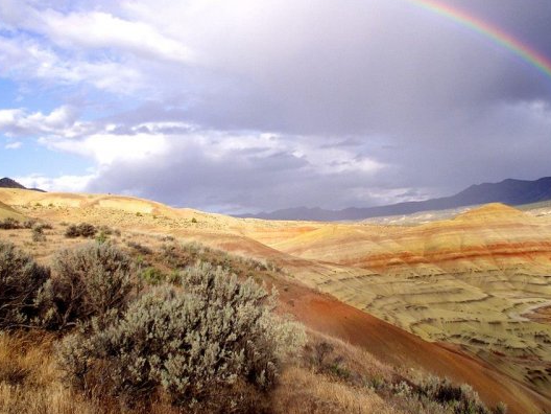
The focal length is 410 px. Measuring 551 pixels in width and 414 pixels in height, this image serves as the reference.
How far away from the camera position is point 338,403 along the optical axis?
7503 millimetres

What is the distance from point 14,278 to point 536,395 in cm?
2592

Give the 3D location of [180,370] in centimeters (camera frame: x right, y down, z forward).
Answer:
(-134, 232, 576)

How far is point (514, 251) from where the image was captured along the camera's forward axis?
70.8 m

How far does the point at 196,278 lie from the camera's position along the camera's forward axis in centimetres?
950

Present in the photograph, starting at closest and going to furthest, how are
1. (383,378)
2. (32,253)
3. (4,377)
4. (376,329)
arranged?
1. (4,377)
2. (383,378)
3. (32,253)
4. (376,329)

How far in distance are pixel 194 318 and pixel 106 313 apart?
7.02ft

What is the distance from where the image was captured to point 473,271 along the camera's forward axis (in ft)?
215

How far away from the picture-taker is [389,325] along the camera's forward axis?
984 inches

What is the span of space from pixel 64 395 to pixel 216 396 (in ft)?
6.50

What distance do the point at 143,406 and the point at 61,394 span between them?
1.03 meters

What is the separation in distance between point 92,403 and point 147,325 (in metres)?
1.44

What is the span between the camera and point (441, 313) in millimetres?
44446

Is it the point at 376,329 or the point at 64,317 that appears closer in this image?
the point at 64,317

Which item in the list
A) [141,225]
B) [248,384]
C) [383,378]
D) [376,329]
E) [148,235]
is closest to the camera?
[248,384]

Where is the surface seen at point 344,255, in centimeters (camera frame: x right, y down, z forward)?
(1141, 810, 6610)

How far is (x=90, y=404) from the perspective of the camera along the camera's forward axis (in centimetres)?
514

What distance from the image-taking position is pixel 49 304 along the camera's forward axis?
26.3ft

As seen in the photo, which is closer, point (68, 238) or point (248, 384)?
point (248, 384)

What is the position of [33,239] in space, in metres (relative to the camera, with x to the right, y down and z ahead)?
(-12.27, 1.73, 21.09)

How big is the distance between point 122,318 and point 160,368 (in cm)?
237

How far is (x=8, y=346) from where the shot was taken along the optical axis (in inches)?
257

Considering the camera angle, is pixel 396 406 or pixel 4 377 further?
pixel 396 406
